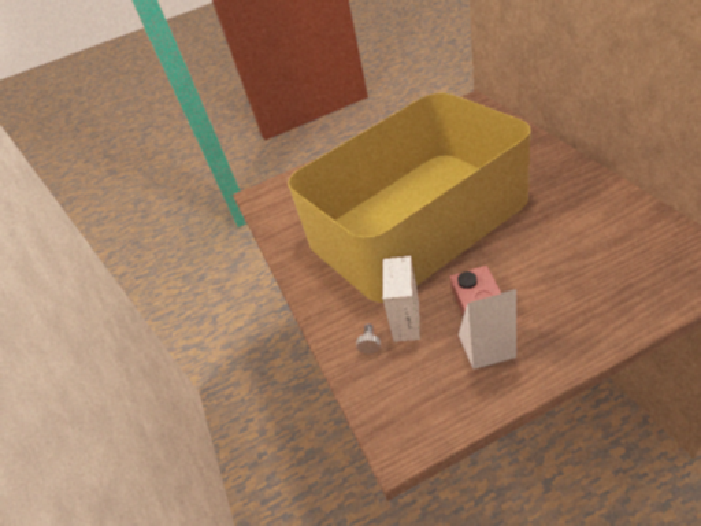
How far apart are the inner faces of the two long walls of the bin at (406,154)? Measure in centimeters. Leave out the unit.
26.7

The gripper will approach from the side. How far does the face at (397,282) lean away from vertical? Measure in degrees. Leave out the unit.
90

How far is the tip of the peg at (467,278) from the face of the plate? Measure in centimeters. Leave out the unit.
0.9

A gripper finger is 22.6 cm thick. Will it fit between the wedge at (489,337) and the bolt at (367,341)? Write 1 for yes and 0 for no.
0

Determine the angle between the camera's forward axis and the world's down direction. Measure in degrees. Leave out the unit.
47

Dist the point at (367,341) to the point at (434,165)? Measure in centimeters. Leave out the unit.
52.2

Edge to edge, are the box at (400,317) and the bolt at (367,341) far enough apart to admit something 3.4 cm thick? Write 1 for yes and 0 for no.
0

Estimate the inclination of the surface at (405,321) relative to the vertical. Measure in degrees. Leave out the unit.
0

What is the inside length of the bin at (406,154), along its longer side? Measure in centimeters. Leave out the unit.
39.9

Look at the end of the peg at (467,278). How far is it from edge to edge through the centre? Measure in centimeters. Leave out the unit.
3.3

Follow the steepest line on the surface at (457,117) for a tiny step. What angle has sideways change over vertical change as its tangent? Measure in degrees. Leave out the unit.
0

